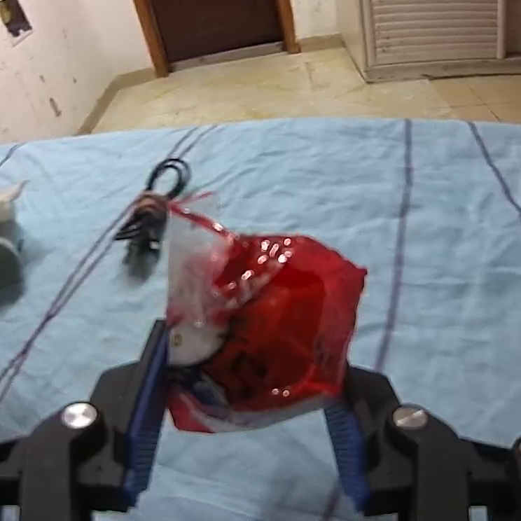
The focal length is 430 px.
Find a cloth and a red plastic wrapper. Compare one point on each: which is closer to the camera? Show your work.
Cloth: at (489, 283), depth ≈ 17.4 cm
Red plastic wrapper: at (260, 316), depth ≈ 8.6 cm
Depths: 8.6 < 17.4
Answer: red plastic wrapper
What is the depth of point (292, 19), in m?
2.326
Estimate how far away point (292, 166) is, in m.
0.268
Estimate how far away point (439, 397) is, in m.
0.144
